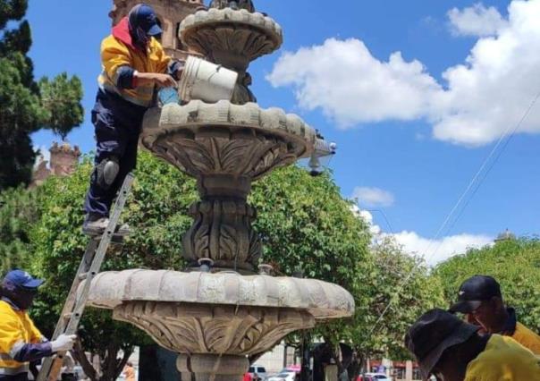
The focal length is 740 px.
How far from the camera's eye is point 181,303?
573cm

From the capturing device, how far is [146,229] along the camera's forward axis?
65.1 feet

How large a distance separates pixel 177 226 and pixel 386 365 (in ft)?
205

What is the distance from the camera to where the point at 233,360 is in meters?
6.48

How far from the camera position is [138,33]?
6.04m

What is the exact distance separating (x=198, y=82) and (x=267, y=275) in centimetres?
170

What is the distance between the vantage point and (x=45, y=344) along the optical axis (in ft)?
16.9

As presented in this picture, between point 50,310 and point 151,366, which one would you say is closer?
point 50,310

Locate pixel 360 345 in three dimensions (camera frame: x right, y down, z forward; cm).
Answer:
(343, 586, 2809)

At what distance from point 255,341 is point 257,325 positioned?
13.9 inches

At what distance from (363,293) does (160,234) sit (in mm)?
7684

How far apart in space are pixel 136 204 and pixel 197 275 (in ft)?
50.2

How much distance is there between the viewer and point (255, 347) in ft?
21.3

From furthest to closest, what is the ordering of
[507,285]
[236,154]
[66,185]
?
1. [507,285]
2. [66,185]
3. [236,154]

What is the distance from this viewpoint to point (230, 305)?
225 inches

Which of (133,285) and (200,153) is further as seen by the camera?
(200,153)

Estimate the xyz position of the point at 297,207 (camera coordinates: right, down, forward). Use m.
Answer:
(0.78, 0.47, 21.27)

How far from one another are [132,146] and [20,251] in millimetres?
11496

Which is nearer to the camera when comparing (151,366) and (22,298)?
(22,298)

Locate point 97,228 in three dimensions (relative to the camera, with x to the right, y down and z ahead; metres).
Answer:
(-1.37, 0.30, 5.87)

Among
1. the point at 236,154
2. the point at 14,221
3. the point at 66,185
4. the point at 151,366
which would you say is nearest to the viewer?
the point at 236,154

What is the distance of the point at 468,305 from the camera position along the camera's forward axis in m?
4.50

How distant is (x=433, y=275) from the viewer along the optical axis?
3853 cm
